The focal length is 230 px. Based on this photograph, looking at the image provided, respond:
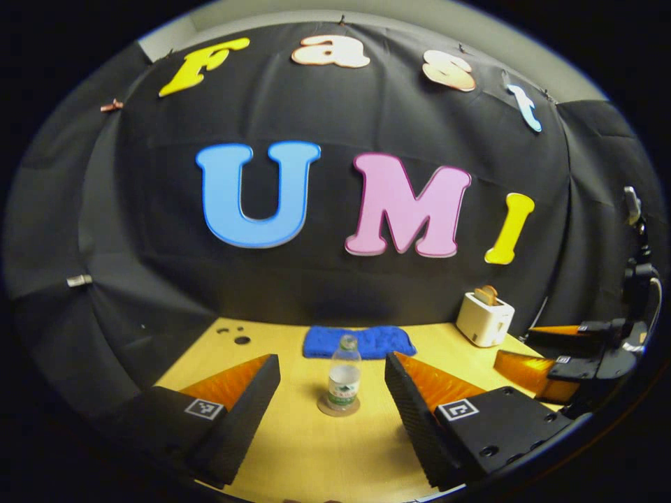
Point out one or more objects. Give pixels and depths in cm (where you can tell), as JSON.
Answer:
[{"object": "white toaster", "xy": [484, 318], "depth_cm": 57.2}, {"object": "blue cloth", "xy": [365, 341], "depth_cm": 60.7}, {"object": "clear water bottle", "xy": [344, 378]}, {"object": "round coaster", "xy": [349, 411], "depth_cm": 35.3}, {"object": "table", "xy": [307, 448]}]

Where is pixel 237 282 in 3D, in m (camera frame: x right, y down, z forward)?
(-0.294, 0.104, 0.626)

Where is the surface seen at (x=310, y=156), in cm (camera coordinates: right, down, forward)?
(-6.2, -26.6, 51.3)

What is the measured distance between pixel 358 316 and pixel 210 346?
1.541 feet

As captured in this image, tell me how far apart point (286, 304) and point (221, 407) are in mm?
616

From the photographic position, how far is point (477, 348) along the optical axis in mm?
566

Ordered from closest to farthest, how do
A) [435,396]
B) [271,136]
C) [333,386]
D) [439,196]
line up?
1. [435,396]
2. [333,386]
3. [271,136]
4. [439,196]

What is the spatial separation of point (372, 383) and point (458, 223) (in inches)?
21.95

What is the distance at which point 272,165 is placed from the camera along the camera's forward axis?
518mm

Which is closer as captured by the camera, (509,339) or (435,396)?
(435,396)

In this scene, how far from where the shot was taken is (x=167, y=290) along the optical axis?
23.15 inches

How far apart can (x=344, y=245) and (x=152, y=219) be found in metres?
0.613

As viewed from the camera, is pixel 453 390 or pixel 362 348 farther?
pixel 362 348

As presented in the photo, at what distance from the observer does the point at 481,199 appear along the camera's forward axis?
575mm

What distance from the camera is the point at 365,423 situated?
12.56 inches

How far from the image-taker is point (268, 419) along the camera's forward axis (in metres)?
0.310

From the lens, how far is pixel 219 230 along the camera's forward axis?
0.561m

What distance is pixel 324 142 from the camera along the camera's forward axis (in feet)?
1.656
